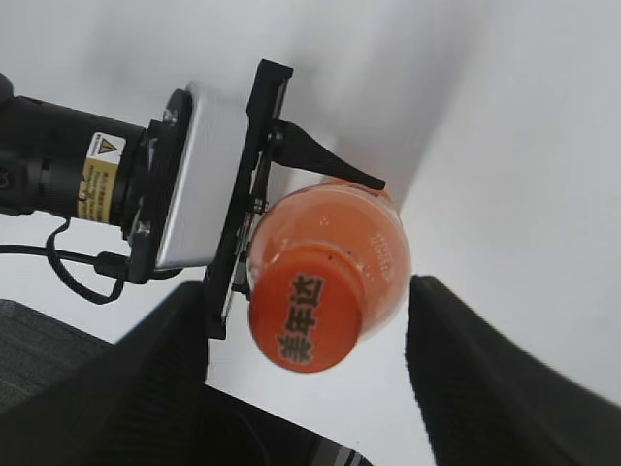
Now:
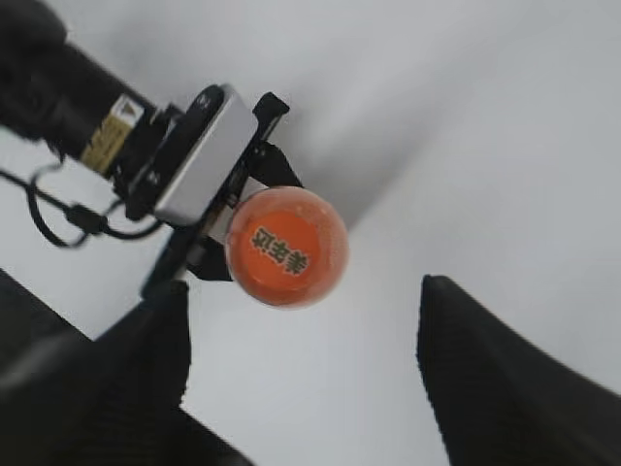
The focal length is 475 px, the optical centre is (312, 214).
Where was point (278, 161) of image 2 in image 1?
[300, 139]
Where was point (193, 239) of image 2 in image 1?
[233, 257]
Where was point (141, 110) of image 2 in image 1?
[122, 140]
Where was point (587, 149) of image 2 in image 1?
out of view
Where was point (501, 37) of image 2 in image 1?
out of view
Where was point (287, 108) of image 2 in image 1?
[290, 70]
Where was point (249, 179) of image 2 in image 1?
[274, 169]
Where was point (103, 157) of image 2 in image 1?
[100, 207]
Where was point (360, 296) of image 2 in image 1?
[441, 253]
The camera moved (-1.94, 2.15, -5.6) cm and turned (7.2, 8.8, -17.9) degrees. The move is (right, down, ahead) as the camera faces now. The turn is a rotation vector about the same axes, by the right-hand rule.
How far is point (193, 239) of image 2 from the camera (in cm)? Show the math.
In image 1: (233, 257)
Lens distortion: small
With the camera's turn undone = (233, 257) rotated by (-7.2, -8.8, 17.9) degrees = (135, 280)
Shift in x = 135 − 193 = -58 px
Pixels from centre = 135 − 312 = -177 px
Depth = (focal length × move right − pixels from centre × move ahead) ÷ shift = (475 × (-1.94) − (-177) × (-5.6)) ÷ (-58) = (-921.5 − 991.2) ÷ (-58) = -1912.7 ÷ (-58) = 33.0 cm
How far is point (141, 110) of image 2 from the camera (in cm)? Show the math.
In image 1: (122, 140)
Lens distortion: small
With the camera's turn undone = (122, 140) rotated by (-7.2, -8.8, 17.9) degrees = (63, 127)
Shift in x = 63 − 141 = -78 px
Pixels from centre = 63 − 312 = -249 px
Depth = (focal length × move right − pixels from centre × move ahead) ÷ shift = (475 × (-1.94) − (-249) × (-5.6)) ÷ (-78) = (-921.5 − 1394.4) ÷ (-78) = -2315.9 ÷ (-78) = 29.7 cm
